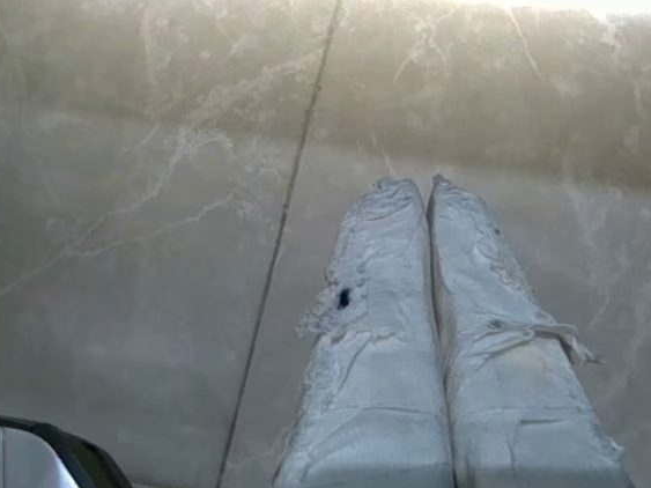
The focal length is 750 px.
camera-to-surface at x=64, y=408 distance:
62 centimetres
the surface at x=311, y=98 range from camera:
69 centimetres
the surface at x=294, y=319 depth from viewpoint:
62 centimetres
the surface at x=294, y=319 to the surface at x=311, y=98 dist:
21 centimetres
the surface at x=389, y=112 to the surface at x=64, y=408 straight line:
37 centimetres
